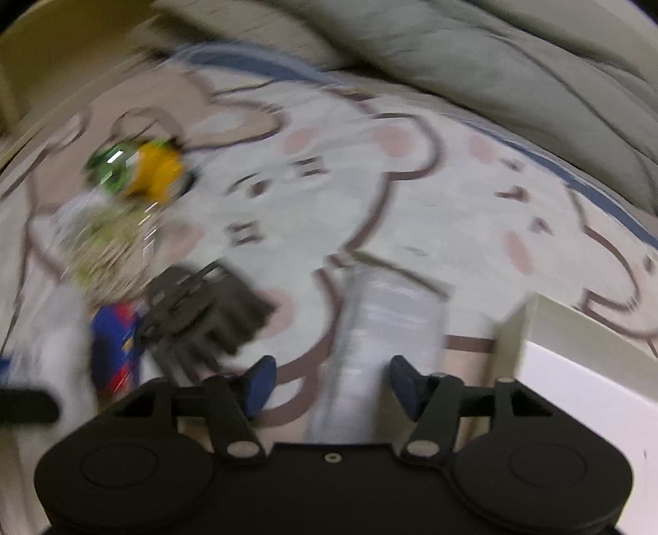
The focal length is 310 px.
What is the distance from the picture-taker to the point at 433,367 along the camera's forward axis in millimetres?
165

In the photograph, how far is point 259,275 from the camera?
0.218 m

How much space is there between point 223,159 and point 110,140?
0.619ft

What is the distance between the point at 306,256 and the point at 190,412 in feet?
0.545

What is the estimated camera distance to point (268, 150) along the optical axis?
297 mm

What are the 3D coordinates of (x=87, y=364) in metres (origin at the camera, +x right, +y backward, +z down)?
(-0.118, -0.106, 0.037)

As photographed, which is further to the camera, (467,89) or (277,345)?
(467,89)

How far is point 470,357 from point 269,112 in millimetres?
347

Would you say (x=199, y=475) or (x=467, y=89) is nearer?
(x=199, y=475)

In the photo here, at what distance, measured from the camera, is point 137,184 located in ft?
0.707

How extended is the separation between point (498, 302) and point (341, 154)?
206 mm

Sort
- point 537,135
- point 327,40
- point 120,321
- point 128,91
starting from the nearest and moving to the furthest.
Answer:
point 120,321
point 128,91
point 537,135
point 327,40

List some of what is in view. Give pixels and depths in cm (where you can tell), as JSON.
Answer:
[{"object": "clip", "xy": [205, 317], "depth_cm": 15.6}, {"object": "white box", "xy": [575, 362], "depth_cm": 18.7}, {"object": "grey pouch", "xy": [384, 329]}]

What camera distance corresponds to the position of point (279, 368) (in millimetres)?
180

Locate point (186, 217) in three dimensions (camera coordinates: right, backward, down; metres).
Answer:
(-0.134, -0.248, -0.061)

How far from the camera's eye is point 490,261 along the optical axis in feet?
0.784

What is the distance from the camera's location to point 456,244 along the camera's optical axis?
0.245 m

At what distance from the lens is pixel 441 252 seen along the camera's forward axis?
0.240 metres
